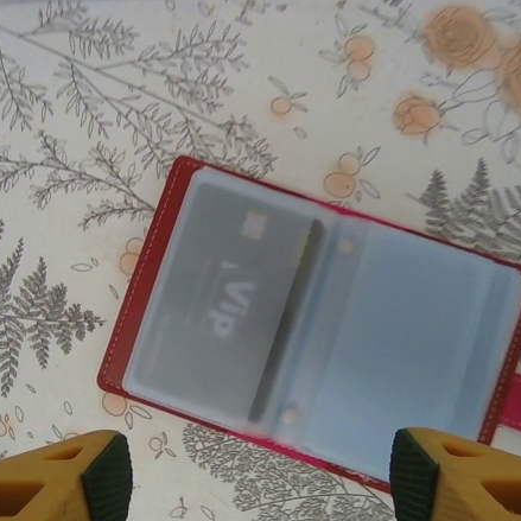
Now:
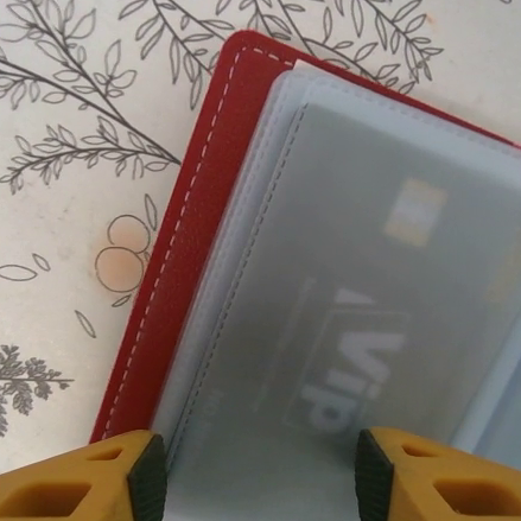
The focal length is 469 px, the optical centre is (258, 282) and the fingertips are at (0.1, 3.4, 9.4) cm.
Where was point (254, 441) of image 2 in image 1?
[190, 339]
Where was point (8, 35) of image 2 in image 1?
[88, 163]
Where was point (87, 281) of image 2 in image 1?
[115, 270]
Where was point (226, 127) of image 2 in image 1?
[173, 195]
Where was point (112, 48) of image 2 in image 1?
[131, 166]
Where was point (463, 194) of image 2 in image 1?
[275, 217]
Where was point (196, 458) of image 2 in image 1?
[157, 352]
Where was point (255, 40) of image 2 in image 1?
[187, 159]
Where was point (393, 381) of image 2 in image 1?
[252, 306]
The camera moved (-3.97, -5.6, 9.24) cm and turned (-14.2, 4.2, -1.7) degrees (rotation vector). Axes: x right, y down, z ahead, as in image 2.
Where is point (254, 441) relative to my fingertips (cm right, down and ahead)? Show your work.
In image 1: (190, 339)
Lens distortion: small
Corrected for the turn = (190, 339) rotated by (14.2, -4.2, 1.7) degrees = (154, 220)
Parallax in y = 220 - 441 = -221 px
Pixels from centre = 220 - 282 = -62 px
Depth = (focal length * move down - pixels from centre * move ahead) / parallax = (469 * (-5.6) - (-62) * 9.24) / (-221) = (-2626.4 - (-572.88)) / (-221) = -2053.52 / (-221) = 9.3 cm
Right of the camera = (x - centre x) * depth / focal length = (254 - 258) * 9.3 / 469 = -0.1 cm
Down from the camera = (y - centre y) * depth / focal length = (441 - 282) * 9.3 / 469 = 3.2 cm
From the fingertips = (right, down, depth) - fingertips = (-0.1, 3.2, 9.3) - (0.1, 3.4, 9.4) = (-0.2, -0.2, -0.1) cm
Is that point where the fingertips would close? yes
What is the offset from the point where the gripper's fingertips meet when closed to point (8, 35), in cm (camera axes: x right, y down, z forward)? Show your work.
In image 1: (88, 163)
Lens distortion: small
Corrected for the turn = (88, 163) rotated by (14.2, -4.2, 1.7) degrees = (33, 15)
Parallax in x = 33 - 8 = 25 px
Pixels from centre = 33 - 258 = -225 px
Depth = (focal length * move right - pixels from centre * move ahead) / parallax = (469 * (-3.97) - (-225) * 9.24) / 25 = (-1861.93 - (-2079)) / 25 = 217.07 / 25 = 8.7 cm
Right of the camera = (x - centre x) * depth / focal length = (8 - 258) * 8.7 / 469 = -4.6 cm
Down from the camera = (y - centre y) * depth / focal length = (35 - 282) * 8.7 / 469 = -4.6 cm
From the fingertips = (right, down, depth) - fingertips = (-4.6, -4.6, 8.7) - (0.1, 3.4, 9.4) = (-4.7, -8.0, -0.7) cm
Is that point where the fingertips would close? no
